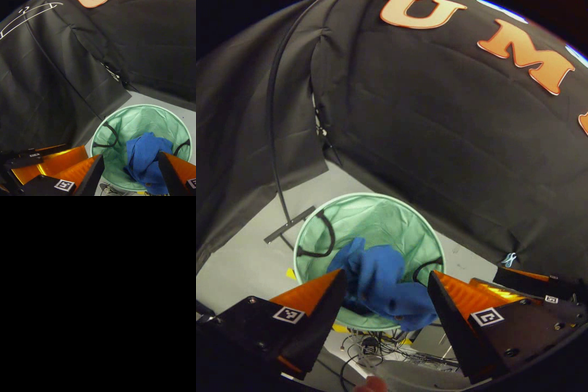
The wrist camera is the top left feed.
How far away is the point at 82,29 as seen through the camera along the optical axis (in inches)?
32.45

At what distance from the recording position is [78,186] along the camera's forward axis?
0.073 metres

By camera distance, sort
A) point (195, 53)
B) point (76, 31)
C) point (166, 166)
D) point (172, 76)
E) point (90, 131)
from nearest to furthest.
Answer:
1. point (166, 166)
2. point (195, 53)
3. point (172, 76)
4. point (76, 31)
5. point (90, 131)

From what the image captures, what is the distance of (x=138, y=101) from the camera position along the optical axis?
971mm

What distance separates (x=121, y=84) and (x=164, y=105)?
0.445 meters

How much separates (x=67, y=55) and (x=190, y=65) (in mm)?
907

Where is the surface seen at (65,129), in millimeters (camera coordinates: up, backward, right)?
(-343, -1063, -335)

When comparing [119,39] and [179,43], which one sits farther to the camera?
[119,39]

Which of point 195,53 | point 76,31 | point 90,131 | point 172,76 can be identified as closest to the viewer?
point 195,53

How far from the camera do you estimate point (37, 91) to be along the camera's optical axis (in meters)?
0.871

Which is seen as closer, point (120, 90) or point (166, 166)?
point (166, 166)

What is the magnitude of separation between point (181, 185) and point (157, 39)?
0.726m

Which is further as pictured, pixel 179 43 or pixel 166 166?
pixel 179 43

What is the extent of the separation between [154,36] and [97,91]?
686mm

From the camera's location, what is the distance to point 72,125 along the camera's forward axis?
108.6 centimetres

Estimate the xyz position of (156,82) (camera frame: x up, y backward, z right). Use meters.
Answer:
(0.146, -0.759, 0.431)

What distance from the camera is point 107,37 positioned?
0.779 meters

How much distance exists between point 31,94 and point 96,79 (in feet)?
1.919

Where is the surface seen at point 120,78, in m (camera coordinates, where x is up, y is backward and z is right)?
(0.205, -1.032, 0.202)

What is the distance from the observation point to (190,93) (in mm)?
590

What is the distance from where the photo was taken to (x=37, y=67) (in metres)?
0.819

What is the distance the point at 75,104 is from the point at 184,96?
0.922m

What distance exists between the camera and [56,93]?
958 mm
